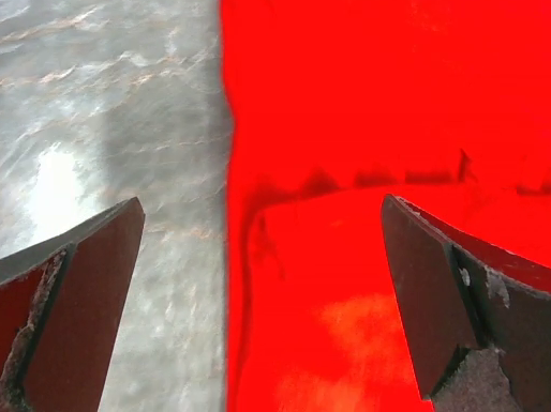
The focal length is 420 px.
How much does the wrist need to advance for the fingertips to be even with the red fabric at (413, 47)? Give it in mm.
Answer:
111 millimetres.
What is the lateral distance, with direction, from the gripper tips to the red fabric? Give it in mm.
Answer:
Right: 83 millimetres.
